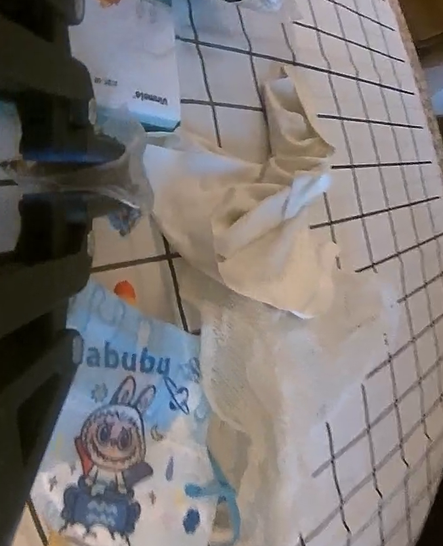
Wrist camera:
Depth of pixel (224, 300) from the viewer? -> 8.3 in from the camera.
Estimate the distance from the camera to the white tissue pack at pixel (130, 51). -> It's roughly 7.5 in from the lens.
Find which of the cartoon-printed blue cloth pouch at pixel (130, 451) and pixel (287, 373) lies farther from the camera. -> Farther: pixel (287, 373)
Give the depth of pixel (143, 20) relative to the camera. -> I'd say 7.7 in.
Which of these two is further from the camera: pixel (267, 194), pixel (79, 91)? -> Pixel (267, 194) is farther.
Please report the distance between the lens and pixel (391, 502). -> Somewhere near 13.8 in.
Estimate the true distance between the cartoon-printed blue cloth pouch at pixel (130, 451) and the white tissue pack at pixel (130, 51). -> Around 6.2 in.
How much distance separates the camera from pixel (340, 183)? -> I'd estimate 13.3 in.
